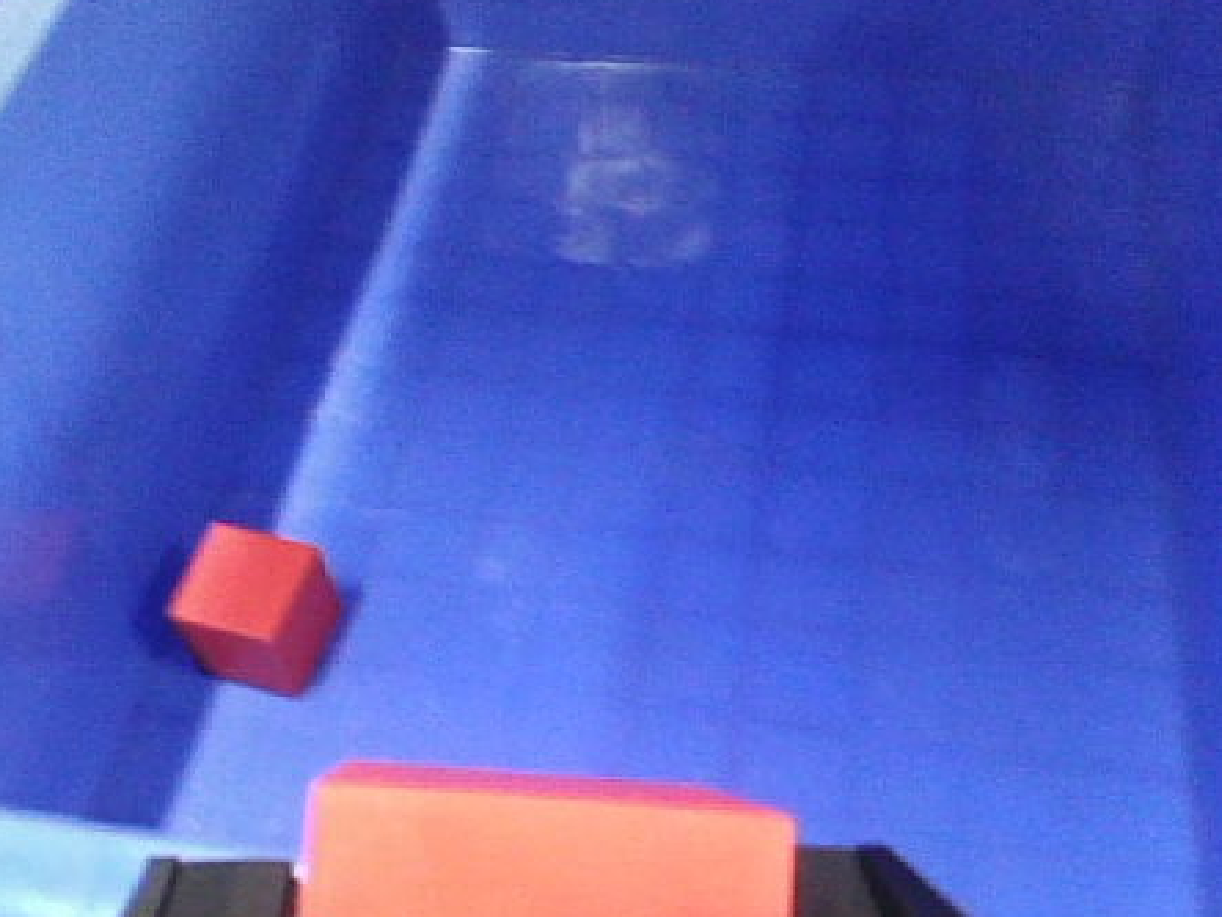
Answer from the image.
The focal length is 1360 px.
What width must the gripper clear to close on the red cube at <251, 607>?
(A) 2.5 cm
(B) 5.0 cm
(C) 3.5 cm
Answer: B
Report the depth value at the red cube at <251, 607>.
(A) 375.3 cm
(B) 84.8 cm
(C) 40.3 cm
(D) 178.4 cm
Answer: C
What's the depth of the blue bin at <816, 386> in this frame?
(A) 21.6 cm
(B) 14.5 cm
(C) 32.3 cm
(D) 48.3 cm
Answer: D
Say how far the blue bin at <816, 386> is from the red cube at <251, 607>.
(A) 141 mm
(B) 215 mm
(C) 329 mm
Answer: B
